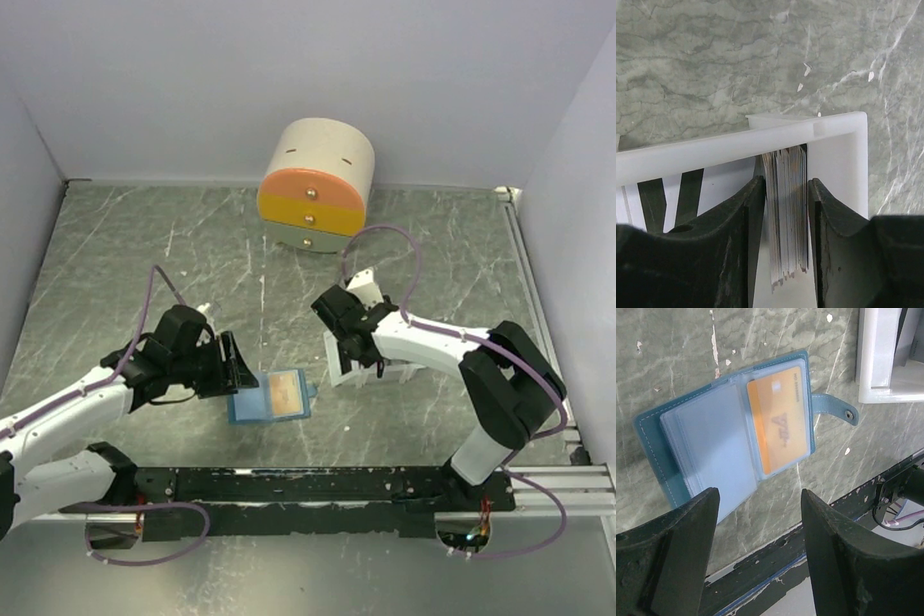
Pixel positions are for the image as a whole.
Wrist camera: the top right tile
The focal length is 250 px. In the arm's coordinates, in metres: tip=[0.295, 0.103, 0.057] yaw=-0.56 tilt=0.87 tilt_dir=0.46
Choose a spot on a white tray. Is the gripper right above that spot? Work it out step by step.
White tray: at (715, 151)
Spot straight below the gripper: (791, 180)
Offset right in the picture ≈ -0.050 m
Offset up in the picture ≈ 0.025 m
Picture right, in the arm's axes = (cos(yaw), sin(yaw)) = (cos(-0.56), sin(-0.56)) = (0.847, -0.531)
Picture up, in the arm's axes = (-sin(yaw), cos(yaw)) = (0.531, 0.847)
Move = offset right · picture right + offset up · picture up = -0.050 · (0.847, -0.531) + 0.025 · (0.531, 0.847) = (-0.029, 0.048) m
New position = tip + move = (0.295, 0.103) + (-0.029, 0.048) = (0.266, 0.151) m
Length of the move = √((-0.029)² + 0.048²) = 0.056 m
Lined up (within 0.02 m)? 0.056 ≥ 0.02, so no
